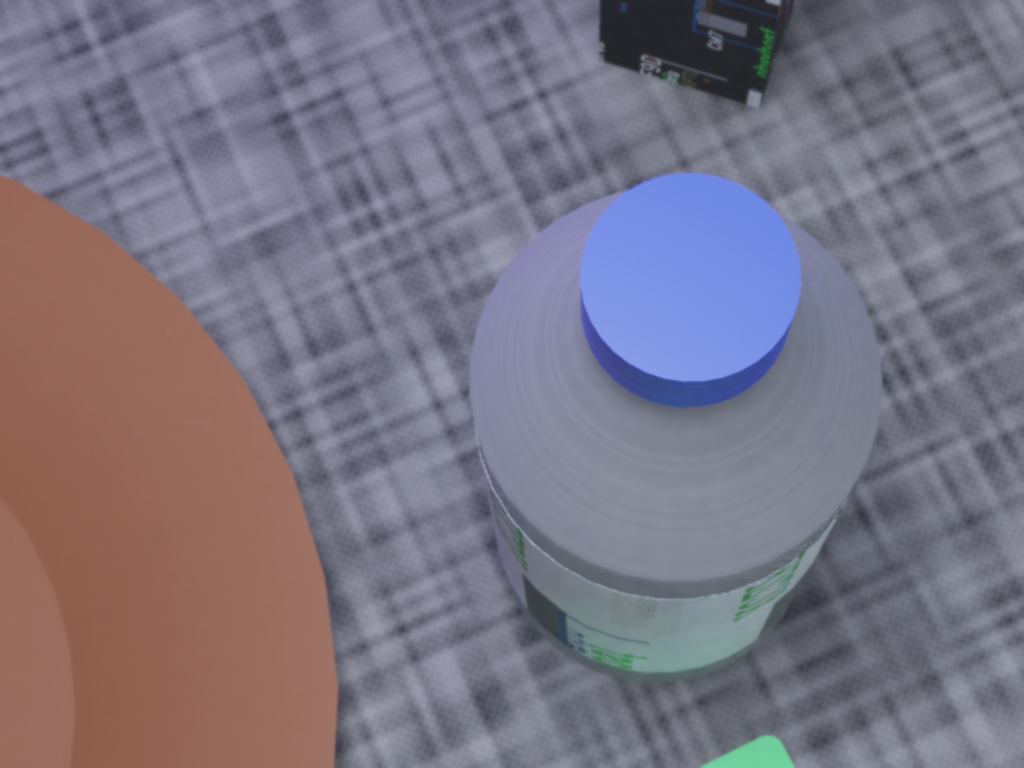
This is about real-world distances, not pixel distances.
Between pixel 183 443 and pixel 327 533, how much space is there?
0.036 metres

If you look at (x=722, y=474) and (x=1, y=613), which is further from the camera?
(x=1, y=613)

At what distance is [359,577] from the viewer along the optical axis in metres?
0.434

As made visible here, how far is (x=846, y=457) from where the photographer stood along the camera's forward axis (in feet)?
1.041

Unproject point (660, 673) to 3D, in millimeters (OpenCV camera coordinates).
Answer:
(30, 58, 413)

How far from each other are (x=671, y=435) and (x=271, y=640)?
14.6 centimetres

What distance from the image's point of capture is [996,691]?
422 millimetres

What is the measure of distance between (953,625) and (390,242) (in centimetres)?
14.6

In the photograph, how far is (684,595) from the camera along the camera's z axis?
330mm

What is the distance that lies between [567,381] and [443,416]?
14.2cm

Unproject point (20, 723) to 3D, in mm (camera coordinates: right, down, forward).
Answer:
(-101, 70, 423)

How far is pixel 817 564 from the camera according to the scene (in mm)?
431

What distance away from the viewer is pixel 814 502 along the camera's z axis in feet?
1.036

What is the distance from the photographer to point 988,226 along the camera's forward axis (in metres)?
0.451

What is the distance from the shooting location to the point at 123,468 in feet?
1.413

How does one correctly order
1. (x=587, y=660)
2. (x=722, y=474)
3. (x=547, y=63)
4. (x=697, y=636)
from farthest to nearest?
(x=547, y=63), (x=587, y=660), (x=697, y=636), (x=722, y=474)

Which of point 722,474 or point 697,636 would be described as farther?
point 697,636

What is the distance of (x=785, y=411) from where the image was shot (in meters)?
0.302

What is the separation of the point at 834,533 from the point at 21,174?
0.197 meters

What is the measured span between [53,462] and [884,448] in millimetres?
176

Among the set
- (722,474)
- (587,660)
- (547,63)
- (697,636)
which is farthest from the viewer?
(547,63)

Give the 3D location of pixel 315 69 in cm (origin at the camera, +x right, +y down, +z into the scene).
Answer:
(-4.5, -7.1, 46.7)

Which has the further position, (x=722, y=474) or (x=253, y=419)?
(x=253, y=419)
